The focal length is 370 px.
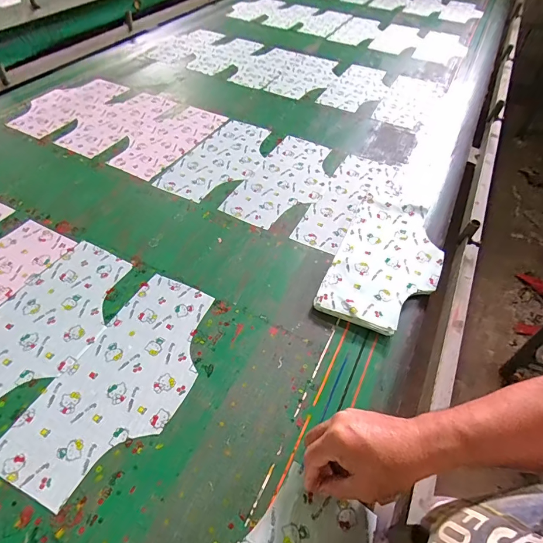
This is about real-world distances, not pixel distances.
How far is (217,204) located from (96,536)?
56.3cm

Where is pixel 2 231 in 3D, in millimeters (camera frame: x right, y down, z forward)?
(-510, -76, 701)

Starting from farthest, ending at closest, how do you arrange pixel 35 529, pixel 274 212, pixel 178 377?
1. pixel 274 212
2. pixel 178 377
3. pixel 35 529

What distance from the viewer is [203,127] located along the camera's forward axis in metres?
0.98

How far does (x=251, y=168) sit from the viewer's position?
85.9 centimetres

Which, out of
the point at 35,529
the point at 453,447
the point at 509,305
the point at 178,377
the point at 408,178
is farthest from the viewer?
the point at 509,305

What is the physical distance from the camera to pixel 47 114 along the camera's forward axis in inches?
39.49

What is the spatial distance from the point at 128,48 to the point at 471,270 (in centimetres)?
139.6

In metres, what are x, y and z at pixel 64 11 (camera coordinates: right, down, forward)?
(-1.067, -1.342, 1.908)

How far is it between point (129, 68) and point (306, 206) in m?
0.92

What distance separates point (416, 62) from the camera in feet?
4.44

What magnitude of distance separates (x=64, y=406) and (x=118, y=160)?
0.58m

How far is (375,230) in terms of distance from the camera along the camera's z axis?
71.1cm

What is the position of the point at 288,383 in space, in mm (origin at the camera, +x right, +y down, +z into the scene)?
(24, 157, 517)

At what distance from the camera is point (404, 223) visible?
2.374 feet

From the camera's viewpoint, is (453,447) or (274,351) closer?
(453,447)

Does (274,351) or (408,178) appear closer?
(274,351)

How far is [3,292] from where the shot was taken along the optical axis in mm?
602

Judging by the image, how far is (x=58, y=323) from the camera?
566mm

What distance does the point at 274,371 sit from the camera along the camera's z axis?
1.735 feet

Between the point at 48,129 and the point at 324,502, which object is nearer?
the point at 324,502

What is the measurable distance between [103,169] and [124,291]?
372mm

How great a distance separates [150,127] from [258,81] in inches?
17.18
